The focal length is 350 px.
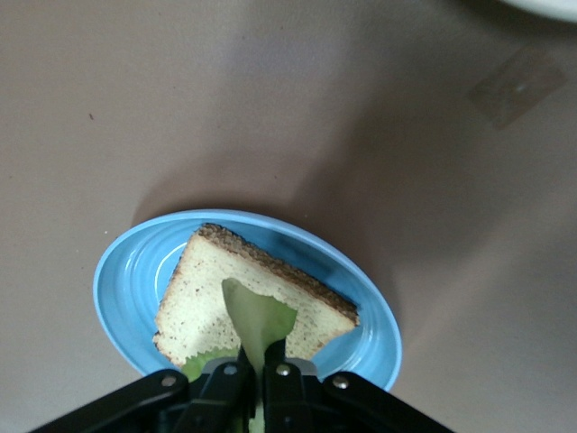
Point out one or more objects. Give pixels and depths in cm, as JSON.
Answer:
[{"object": "lettuce", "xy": [258, 326], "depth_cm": 14.0}, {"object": "toast", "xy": [207, 289], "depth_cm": 20.6}]

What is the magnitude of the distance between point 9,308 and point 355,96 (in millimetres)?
337

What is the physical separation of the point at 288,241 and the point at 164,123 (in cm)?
9.0

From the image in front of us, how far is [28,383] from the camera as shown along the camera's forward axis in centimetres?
37.2

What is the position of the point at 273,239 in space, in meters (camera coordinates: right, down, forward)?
(-0.009, 0.012, 0.194)

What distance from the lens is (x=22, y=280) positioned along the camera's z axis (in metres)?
0.28

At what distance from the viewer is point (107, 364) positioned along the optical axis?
12.53 inches

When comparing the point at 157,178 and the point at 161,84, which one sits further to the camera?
the point at 157,178

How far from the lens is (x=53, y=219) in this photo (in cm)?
23.2

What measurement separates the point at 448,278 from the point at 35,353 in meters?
0.38

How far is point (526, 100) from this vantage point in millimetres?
140

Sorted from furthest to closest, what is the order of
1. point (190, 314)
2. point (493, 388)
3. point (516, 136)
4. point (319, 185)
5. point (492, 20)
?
point (493, 388)
point (190, 314)
point (319, 185)
point (516, 136)
point (492, 20)

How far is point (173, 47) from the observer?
0.16m

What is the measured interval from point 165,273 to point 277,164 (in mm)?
109

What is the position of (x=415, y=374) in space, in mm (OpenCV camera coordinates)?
(88, 110, 244)

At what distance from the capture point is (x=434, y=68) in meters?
0.14

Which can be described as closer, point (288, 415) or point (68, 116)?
point (288, 415)

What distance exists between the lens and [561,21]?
123mm
